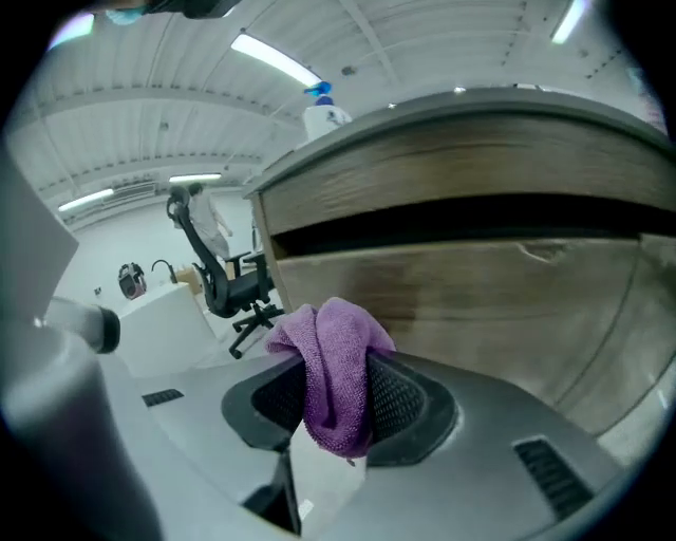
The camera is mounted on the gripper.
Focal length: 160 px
Q1. From the viewpoint of this shot, is the purple cloth @ [335, 360] under 19 centimeters away?
A1. Yep

Q2. From the viewpoint of this shot, is the wooden cabinet door @ [486, 306] under 5.5 centimeters away?
A2. Nope

Q3. From the viewpoint of this shot, is the surface at [476, 243] under 6 centimeters away?
A3. Nope

Q4. From the viewpoint of this shot, is the surface at [487, 274] under 4 centimeters away?
A4. Nope

